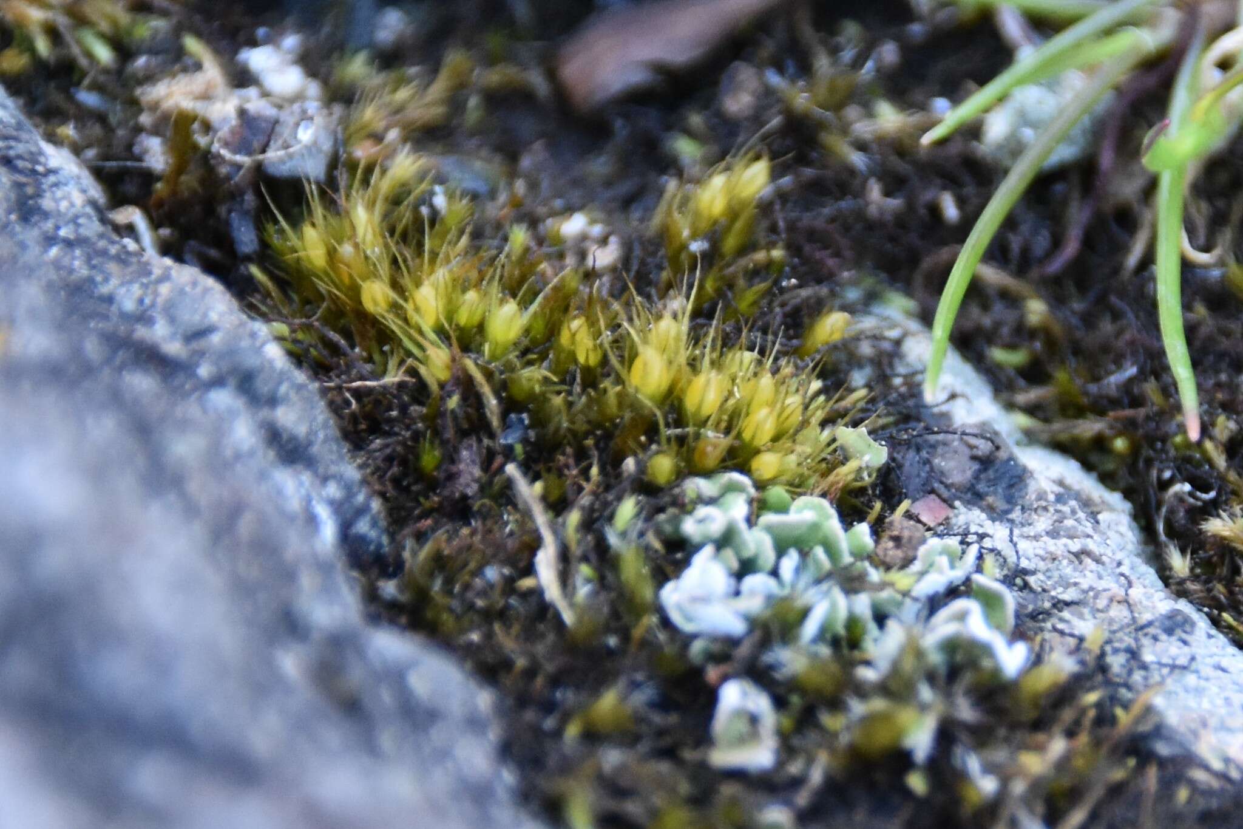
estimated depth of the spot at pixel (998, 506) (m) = 0.075
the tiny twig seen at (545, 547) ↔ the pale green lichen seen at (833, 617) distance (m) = 0.014
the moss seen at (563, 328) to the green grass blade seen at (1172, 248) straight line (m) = 0.037
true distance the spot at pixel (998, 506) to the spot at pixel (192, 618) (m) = 0.047
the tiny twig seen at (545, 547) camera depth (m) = 0.060
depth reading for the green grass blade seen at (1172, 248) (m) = 0.076
